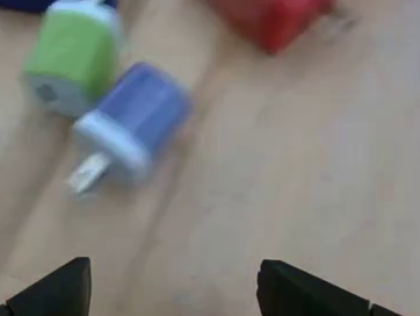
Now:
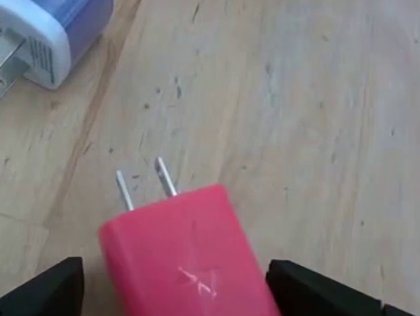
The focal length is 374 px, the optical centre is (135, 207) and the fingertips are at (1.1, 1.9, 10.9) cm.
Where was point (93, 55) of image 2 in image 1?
[167, 155]
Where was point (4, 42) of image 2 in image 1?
[94, 160]
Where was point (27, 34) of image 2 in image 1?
[115, 155]
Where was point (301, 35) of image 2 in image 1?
[359, 148]
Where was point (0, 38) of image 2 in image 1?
[92, 156]
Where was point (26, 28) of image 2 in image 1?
[115, 153]
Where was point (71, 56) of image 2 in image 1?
[149, 166]
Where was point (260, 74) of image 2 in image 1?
[316, 184]
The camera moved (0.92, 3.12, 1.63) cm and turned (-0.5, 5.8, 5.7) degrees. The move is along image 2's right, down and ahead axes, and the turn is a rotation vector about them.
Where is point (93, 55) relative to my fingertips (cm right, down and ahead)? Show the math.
Match in image 1: (167, 155)
Lens distortion: small
Without the rotation = (167, 155) rotated by (0.5, -5.8, -5.7) degrees = (124, 151)
Shift in y = 151 - 55 = 96 px
Pixels from centre = 151 - 207 = -56 px
Depth = (focal length * move down - pixels from centre * move ahead) / shift = (374 * 3.12 - (-56) * 1.63) / 96 = (1166.88 - (-91.28)) / 96 = 1258.16 / 96 = 13.1 cm
Right of the camera = (x - centre x) * depth / focal length = (93 - 135) * 13.1 / 374 = -1.5 cm
Down from the camera = (y - centre y) * depth / focal length = (55 - 207) * 13.1 / 374 = -5.3 cm
Offset = (right, down, depth) - fingertips = (-1.5, -5.3, 13.1) - (1.1, 1.9, 10.9) = (-2.6, -7.2, 2.2) cm
Would closing now pinch that exact spot? no
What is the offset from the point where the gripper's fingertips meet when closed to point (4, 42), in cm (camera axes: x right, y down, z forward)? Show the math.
Match in image 1: (94, 160)
Lens distortion: small
Without the rotation = (94, 160) rotated by (0.5, -5.8, -5.7) degrees = (50, 162)
Shift in y = 162 - 42 = 120 px
Pixels from centre = 162 - 207 = -45 px
Depth = (focal length * move down - pixels from centre * move ahead) / shift = (374 * 3.12 - (-45) * 1.63) / 120 = (1166.88 - (-73.35)) / 120 = 1240.23 / 120 = 10.3 cm
Right of the camera = (x - centre x) * depth / focal length = (4 - 135) * 10.3 / 374 = -3.6 cm
Down from the camera = (y - centre y) * depth / focal length = (42 - 207) * 10.3 / 374 = -4.5 cm
Offset = (right, down, depth) - fingertips = (-3.6, -4.5, 10.3) - (1.1, 1.9, 10.9) = (-4.7, -6.4, -0.6) cm
Would closing now pinch that exact spot? no
